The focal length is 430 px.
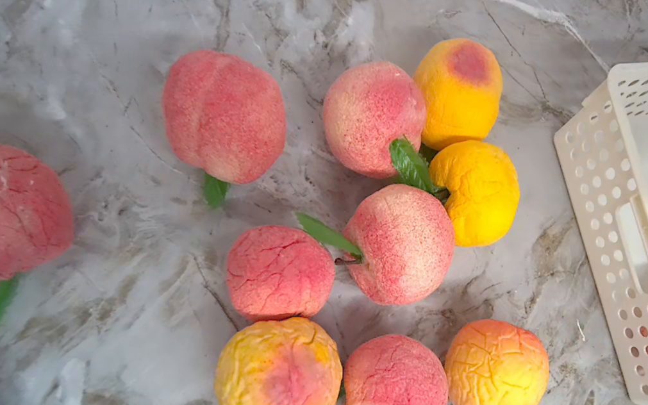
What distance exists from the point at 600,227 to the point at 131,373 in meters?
0.355

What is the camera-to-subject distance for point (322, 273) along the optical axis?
0.253 metres

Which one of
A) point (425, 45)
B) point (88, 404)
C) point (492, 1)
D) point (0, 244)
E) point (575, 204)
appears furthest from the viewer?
point (492, 1)

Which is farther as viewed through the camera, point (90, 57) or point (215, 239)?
point (90, 57)

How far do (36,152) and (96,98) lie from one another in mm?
48

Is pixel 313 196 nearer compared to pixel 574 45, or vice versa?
pixel 313 196

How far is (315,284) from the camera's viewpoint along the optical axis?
0.824 feet

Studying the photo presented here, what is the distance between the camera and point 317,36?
37.2 centimetres

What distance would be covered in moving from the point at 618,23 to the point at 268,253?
443mm

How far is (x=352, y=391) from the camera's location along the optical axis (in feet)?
0.789

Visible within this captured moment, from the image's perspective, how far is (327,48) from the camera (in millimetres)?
370

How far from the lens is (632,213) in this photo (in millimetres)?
283

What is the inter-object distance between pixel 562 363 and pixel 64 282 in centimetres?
35.5

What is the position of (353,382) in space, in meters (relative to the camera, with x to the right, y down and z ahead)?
(0.018, 0.100, 0.242)

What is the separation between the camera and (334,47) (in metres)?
0.371

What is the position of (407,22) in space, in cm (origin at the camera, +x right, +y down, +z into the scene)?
(7.5, -14.0, 39.3)

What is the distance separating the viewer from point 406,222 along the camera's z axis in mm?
251

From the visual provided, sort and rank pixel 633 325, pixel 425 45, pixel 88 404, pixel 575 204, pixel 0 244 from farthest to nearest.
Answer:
pixel 425 45 > pixel 575 204 > pixel 633 325 > pixel 88 404 > pixel 0 244

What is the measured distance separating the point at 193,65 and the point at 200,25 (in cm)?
9.5

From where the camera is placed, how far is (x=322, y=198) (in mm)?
327

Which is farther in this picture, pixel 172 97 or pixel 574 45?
pixel 574 45

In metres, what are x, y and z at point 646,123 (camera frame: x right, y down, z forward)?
(0.325, -0.075, 0.405)

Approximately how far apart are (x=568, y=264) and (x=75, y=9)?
0.404 meters
